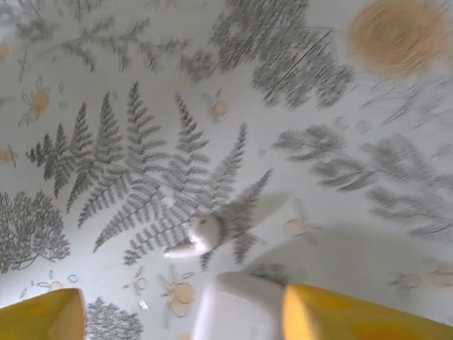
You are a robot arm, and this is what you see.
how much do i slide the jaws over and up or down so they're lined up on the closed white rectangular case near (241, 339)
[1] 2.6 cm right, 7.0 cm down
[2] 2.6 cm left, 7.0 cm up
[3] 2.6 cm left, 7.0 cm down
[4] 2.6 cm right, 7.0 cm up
1
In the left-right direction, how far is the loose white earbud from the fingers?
1.3 cm right.
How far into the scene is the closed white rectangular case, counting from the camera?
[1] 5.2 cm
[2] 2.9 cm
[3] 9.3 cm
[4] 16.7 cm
4
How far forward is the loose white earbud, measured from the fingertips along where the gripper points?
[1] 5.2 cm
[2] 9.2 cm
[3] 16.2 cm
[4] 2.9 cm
2
